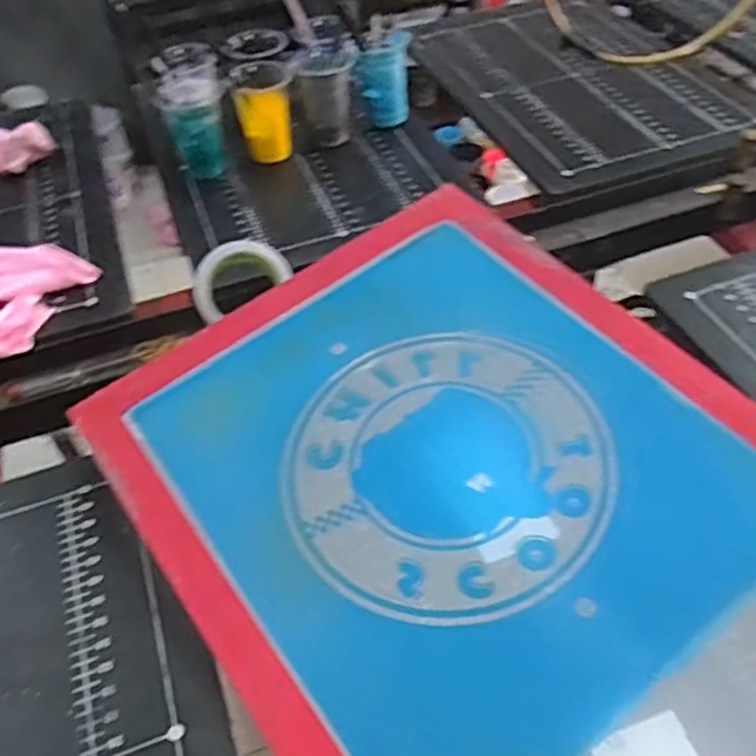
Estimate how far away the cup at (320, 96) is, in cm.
108.2
